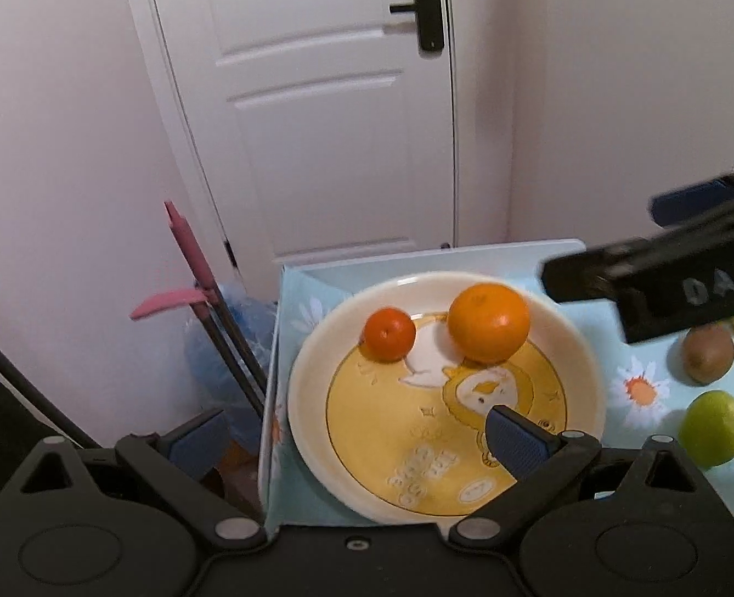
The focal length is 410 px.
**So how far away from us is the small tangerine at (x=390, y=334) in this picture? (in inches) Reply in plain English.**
That's 10.7 inches.

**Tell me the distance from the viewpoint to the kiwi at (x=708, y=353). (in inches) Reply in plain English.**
Maybe 8.8 inches.

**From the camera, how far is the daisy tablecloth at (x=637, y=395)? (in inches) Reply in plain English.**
The depth is 9.6 inches.

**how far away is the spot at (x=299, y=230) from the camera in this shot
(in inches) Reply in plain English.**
It's 50.7 inches away.

